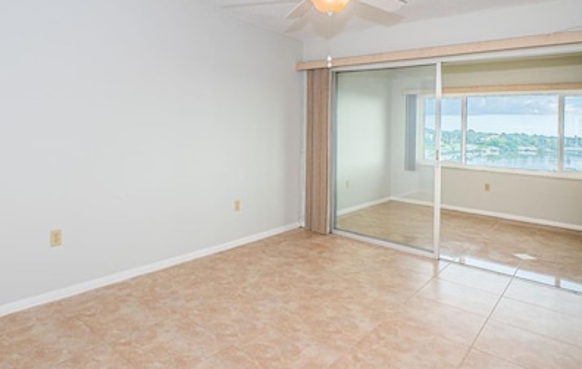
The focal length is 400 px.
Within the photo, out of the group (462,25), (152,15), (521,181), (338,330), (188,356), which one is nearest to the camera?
(188,356)

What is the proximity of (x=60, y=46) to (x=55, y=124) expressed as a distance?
558mm

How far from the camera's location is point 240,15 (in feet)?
13.1

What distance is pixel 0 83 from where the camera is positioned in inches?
95.6

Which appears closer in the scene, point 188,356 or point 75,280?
point 188,356

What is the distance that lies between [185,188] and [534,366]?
9.44ft

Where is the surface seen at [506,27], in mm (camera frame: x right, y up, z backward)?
(1867, 1386, -3770)

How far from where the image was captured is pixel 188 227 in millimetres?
3804

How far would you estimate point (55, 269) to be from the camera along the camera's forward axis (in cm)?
282

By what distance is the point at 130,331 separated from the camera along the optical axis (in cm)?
246

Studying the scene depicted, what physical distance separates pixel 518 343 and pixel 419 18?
9.78 feet

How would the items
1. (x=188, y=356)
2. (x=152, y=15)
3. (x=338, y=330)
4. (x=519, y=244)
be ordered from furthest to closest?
(x=519, y=244), (x=152, y=15), (x=338, y=330), (x=188, y=356)

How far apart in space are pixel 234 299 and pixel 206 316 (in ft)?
1.12

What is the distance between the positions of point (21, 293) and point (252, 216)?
2419 millimetres

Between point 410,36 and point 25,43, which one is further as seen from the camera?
point 410,36

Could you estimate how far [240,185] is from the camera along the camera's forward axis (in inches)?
171

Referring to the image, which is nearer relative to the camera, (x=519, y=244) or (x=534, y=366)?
(x=534, y=366)

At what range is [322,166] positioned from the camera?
4959 mm

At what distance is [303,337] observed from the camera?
2.51 m

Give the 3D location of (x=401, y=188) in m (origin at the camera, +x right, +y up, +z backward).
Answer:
(1.35, -0.06, -5.18)

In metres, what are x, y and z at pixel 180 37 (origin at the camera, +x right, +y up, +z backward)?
(-1.02, 1.33, -3.54)

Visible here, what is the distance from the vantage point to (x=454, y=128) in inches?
258

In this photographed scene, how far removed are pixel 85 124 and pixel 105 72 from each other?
1.43 ft
